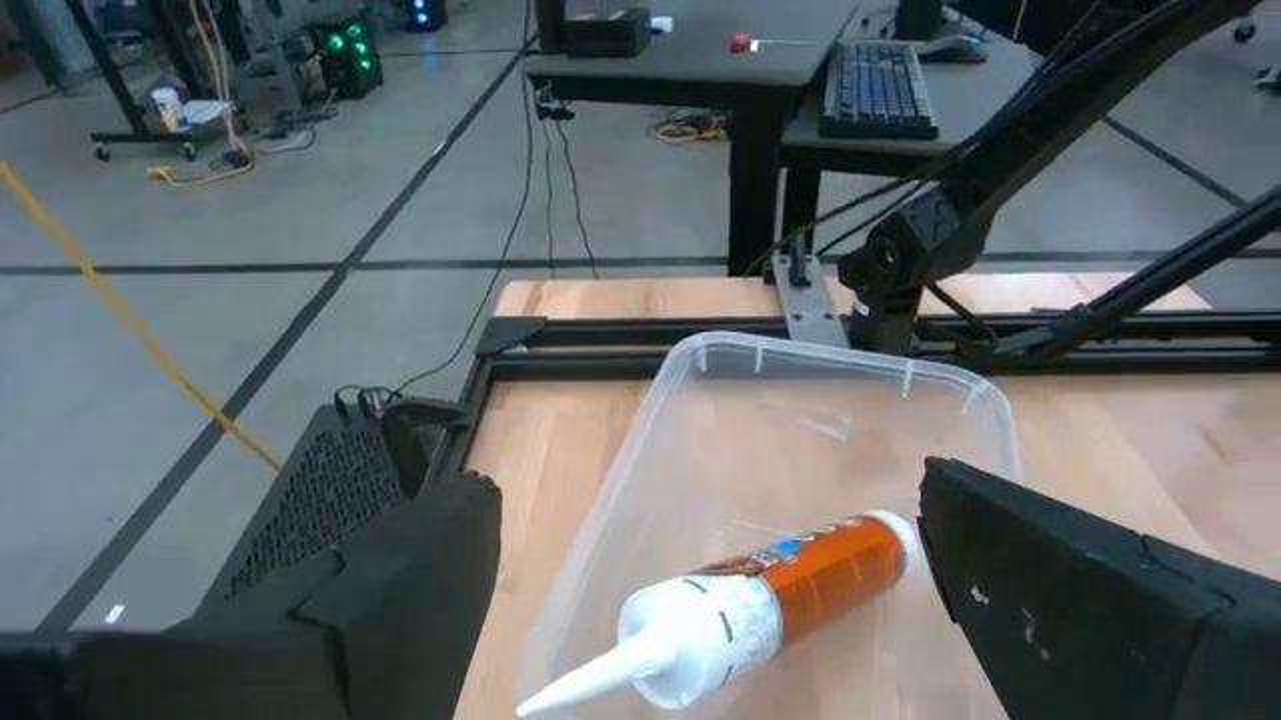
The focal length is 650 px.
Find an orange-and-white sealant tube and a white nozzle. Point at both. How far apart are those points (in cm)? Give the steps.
Orange-and-white sealant tube: at (709, 621), depth ≈ 26.3 cm
White nozzle: at (643, 657), depth ≈ 25.2 cm
Difference in the image plane ≈ 2.9 cm
Depth difference = 26.3 − 25.2 = 1.1 cm
Straight-line distance = √(difference in the image plane² + depth difference²) = √(2.9² + 1.1²) = 3.1 cm
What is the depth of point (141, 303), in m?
2.362
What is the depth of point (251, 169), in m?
3.355
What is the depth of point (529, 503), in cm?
49.4
